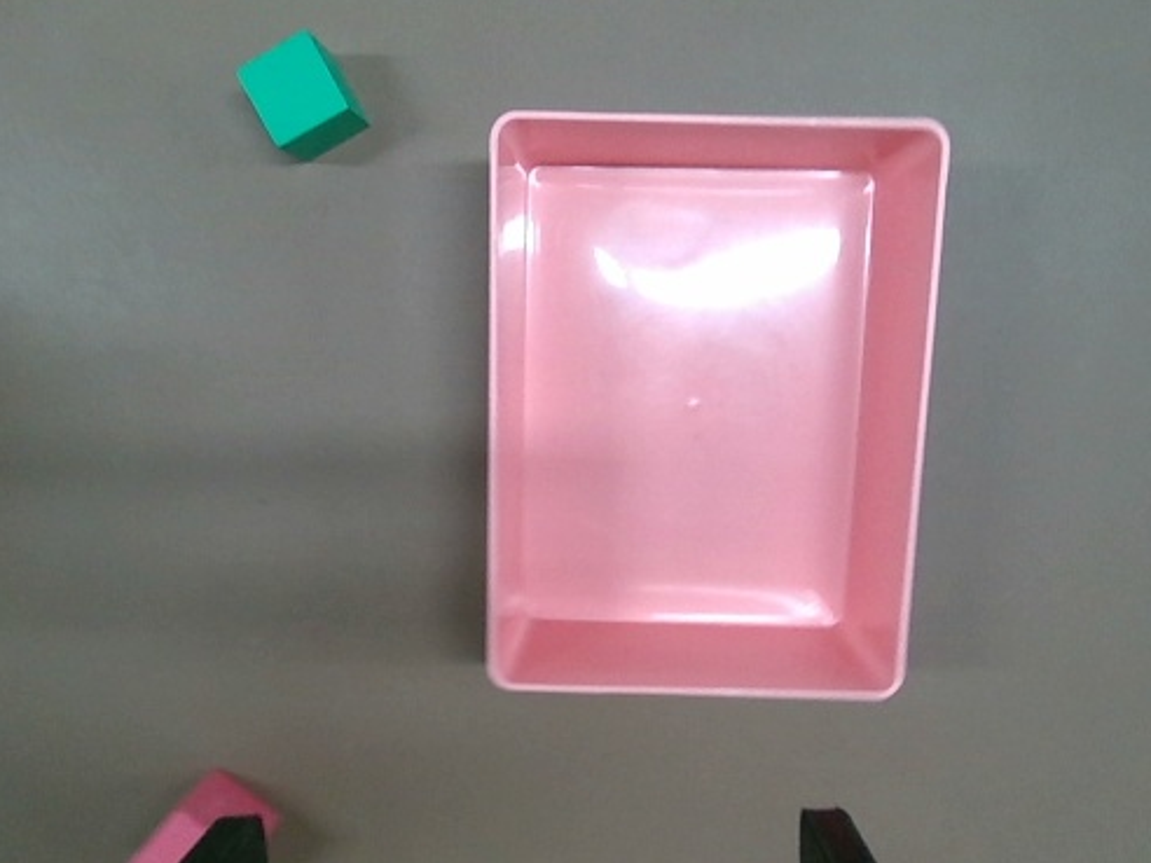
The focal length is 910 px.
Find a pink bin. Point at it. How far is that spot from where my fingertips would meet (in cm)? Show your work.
Where the fingertips would meet: pixel (535, 824), depth ≈ 16.4 cm
Pink bin: pixel (906, 401), depth ≈ 51.9 cm
Ahead = object depth - fingertip depth = 51.9 - 16.4 = 35.5 cm
Right of the fingertips ≈ 19.0 cm
Down from the fingertips ≈ -11.4 cm
Straight-line distance = sqrt(ahead^2 + right^2 + down^2) = sqrt(35.5^2 + 19.0^2 + (-11.4)^2) = 41.8 cm
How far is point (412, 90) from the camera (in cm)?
56.1
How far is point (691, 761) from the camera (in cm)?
64.7
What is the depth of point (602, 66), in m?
0.56
